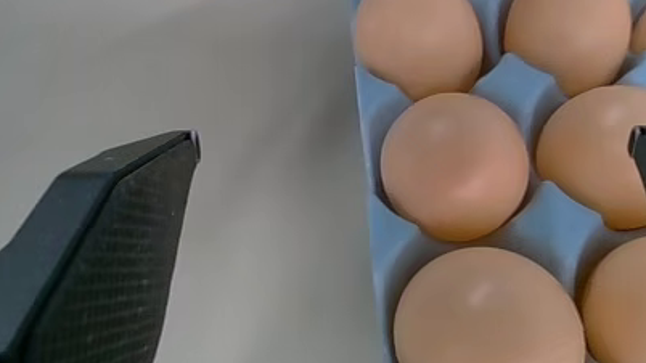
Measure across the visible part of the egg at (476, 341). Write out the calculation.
True size ≈ 4.1 cm
Edge pixels: (394, 341), (584, 341)
Size in the image = 584 - 394 = 190 px
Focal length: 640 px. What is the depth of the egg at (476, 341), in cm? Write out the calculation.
Distance = focal length · true size / size in the image = 640 · 4.1 / 190 = 13.8 cm
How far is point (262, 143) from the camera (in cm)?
21.6
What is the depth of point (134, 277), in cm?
7.6
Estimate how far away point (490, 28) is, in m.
0.212
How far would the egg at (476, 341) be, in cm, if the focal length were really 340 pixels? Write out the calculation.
Distance = focal length · true size / size in the image = 340 · 4.1 / 190 = 7.3 cm
